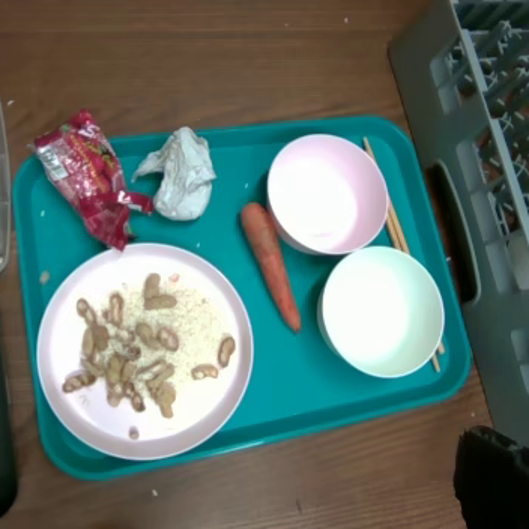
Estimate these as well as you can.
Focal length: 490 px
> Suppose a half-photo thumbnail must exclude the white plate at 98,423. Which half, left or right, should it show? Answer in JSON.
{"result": "right"}
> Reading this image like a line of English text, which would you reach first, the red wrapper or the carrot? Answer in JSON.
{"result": "the red wrapper"}
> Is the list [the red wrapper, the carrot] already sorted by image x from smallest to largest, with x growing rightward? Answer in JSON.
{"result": "yes"}
